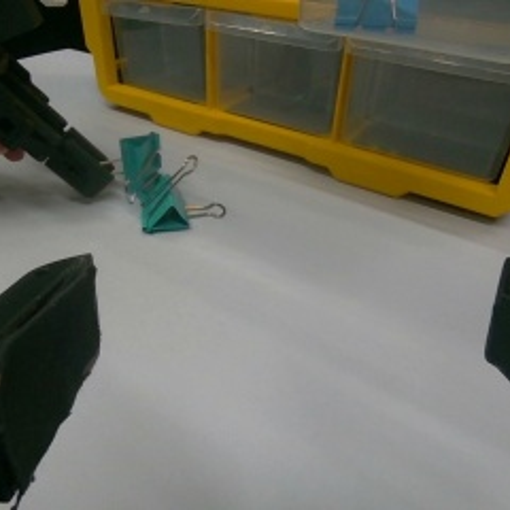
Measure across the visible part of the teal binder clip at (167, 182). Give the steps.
Real size ~ 6.9 cm
Endpoints: (146, 133), (188, 229)
Size in the image = sqrt((188 - 146)**2 + (229 - 133)**2) = 105 px
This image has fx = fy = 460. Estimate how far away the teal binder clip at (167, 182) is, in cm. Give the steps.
Depth = focal length * real size / size in the image = 460 * 6.9 / 105 = 30.2 cm
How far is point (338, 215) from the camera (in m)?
0.319
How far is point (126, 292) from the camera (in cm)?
25.5
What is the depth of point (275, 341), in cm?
22.8
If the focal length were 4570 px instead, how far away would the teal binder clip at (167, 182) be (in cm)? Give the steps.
Depth = focal length * real size / size in the image = 4570 * 6.9 / 105 = 300.3 cm
